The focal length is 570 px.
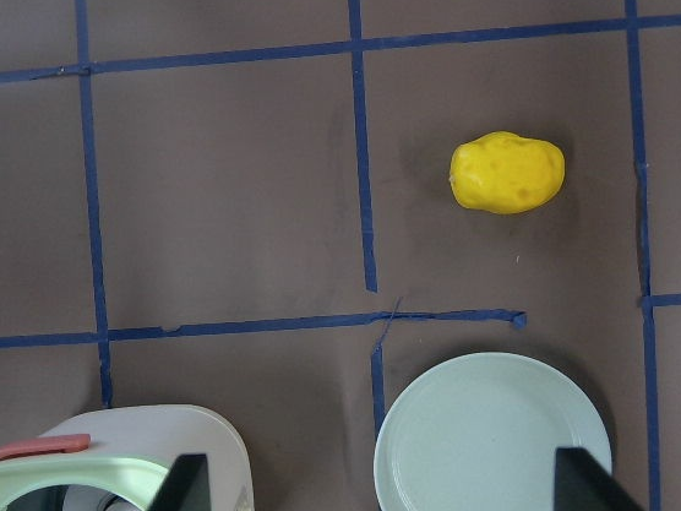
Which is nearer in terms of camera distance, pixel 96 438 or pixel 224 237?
pixel 96 438

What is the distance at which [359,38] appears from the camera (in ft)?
1.615

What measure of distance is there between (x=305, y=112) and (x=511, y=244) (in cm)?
21.4

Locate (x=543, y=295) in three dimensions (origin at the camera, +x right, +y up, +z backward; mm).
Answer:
(177, -35, -495)

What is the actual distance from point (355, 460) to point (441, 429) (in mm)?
82

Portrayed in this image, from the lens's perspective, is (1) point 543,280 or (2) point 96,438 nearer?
(2) point 96,438

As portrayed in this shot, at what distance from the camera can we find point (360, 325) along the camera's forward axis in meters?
0.503

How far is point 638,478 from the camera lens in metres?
0.497

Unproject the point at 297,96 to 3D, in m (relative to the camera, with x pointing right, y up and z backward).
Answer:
(-0.038, 0.140, -0.497)

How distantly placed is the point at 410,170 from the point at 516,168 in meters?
0.095

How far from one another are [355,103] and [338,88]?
20 mm

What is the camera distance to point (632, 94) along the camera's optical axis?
0.485 m

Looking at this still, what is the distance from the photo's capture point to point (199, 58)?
19.63 inches

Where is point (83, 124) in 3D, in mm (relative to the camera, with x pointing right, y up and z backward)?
(-229, 117, -505)

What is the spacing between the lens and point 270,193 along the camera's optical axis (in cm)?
50.1

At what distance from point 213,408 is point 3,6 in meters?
0.407

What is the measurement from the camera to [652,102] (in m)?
0.484

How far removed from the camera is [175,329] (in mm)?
510

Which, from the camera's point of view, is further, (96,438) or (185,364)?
(185,364)

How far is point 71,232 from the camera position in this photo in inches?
20.06

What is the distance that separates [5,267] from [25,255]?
0.071ft
